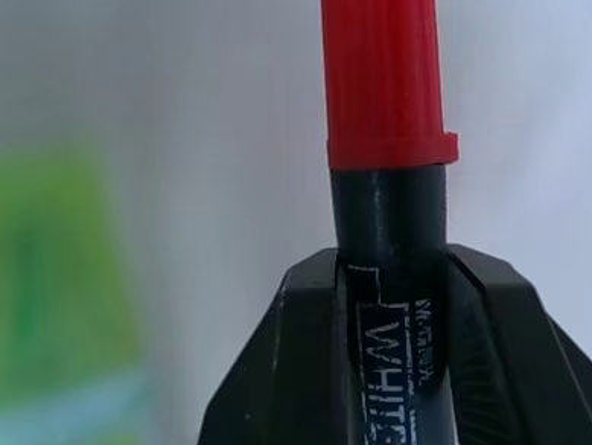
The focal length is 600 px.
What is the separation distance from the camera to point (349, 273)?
0.088m

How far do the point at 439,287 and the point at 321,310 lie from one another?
21 mm

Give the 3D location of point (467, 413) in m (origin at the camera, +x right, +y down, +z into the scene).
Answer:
(0.023, 0.025, 0.078)

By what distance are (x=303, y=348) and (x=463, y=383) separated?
0.026 m

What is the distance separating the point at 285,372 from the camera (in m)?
0.066

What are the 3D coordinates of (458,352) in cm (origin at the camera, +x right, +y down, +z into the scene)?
(2.3, 1.8, 8.2)

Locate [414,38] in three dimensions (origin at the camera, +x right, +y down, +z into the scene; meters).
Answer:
(0.016, -0.025, 0.080)

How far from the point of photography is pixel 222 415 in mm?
65

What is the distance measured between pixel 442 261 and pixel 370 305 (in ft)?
0.040

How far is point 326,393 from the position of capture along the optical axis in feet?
0.209

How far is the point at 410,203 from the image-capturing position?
0.270 ft

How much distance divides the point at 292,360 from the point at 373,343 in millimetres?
23

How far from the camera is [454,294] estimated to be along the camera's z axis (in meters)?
0.084

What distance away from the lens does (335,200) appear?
0.089 m

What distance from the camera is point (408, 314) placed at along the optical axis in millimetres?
86

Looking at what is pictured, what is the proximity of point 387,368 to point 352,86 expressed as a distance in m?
0.041

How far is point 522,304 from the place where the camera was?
7.1 centimetres
